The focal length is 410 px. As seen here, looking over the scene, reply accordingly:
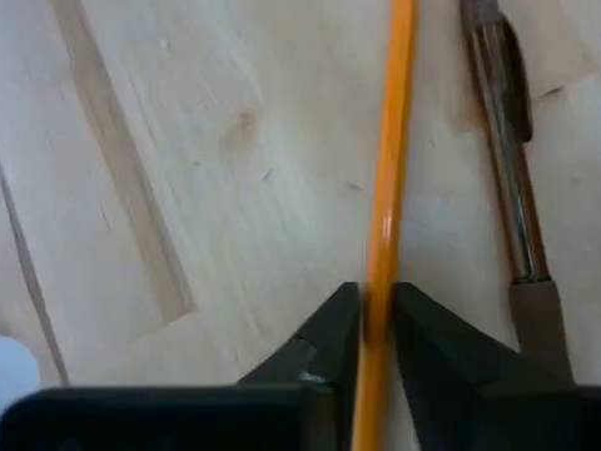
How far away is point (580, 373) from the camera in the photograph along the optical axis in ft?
0.276

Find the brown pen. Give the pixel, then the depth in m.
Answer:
[506,150], 0.087 m

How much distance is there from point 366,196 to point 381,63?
35 millimetres

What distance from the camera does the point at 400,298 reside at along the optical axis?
0.091m

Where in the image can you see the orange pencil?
(386,202)

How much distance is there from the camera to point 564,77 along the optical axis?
0.093 metres

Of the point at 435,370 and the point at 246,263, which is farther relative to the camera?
the point at 246,263

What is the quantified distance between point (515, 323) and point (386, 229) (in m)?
0.035

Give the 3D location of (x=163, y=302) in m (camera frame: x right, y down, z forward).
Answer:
(-0.035, 0.020, 0.107)

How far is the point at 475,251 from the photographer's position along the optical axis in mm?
88

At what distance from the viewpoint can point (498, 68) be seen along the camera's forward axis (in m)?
0.089

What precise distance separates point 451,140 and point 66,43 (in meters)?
0.112

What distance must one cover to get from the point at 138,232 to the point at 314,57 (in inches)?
2.58

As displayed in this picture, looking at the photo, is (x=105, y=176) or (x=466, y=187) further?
(x=105, y=176)

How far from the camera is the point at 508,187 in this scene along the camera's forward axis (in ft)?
0.281

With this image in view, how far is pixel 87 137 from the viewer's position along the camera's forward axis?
0.118 m

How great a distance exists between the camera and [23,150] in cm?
12.1

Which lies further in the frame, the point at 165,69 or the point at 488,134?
the point at 165,69

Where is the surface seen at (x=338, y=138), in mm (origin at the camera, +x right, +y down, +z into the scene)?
(10, -22, 103)
